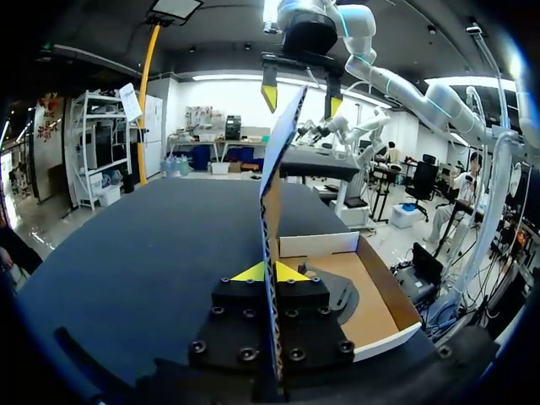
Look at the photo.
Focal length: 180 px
In the real scene, the spot at (x=161, y=125) and the spot at (x=192, y=235) are separated by 15.8 ft, point to point.
The spot at (x=191, y=128) lies at a distance from the spot at (x=259, y=62) of about 8.4 ft.
The camera sees the spot at (x=259, y=62) at a depth of 11.8 ft.
The range from the camera to the spot at (x=122, y=236) is 0.9 ft.
From the spot at (x=395, y=124) to the spot at (x=411, y=125) it is 2.2 ft.
